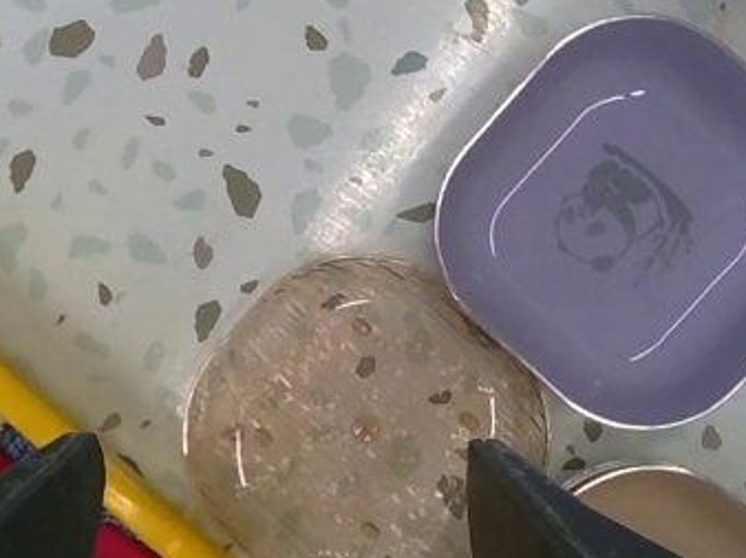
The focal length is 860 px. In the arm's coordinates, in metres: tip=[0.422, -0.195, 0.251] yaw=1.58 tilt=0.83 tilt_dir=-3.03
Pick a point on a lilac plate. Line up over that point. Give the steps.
Lilac plate: at (647, 219)
Going straight down, the gripper lands at: (357, 355)
Offset right in the picture ≈ 0.125 m
Offset up in the picture ≈ 0.061 m
Picture right, in the arm's axes = (cos(yaw), sin(yaw)) = (cos(1.58), sin(1.58)) = (-0.009, 1.000)
Picture up, in the arm's axes = (-sin(yaw), cos(yaw)) = (-1.000, -0.009)
Move = offset right · picture right + offset up · picture up = 0.125 · (-0.009, 1.000) + 0.061 · (-1.000, -0.009) = (-0.062, 0.124) m
Goal = tip + move = (0.422, -0.195) + (-0.062, 0.124) = (0.360, -0.071) m
Distance to move = √((-0.062)² + 0.124²) = 0.139 m
Lined up before the move (within 0.02 m)? 0.139 ≥ 0.02, so no
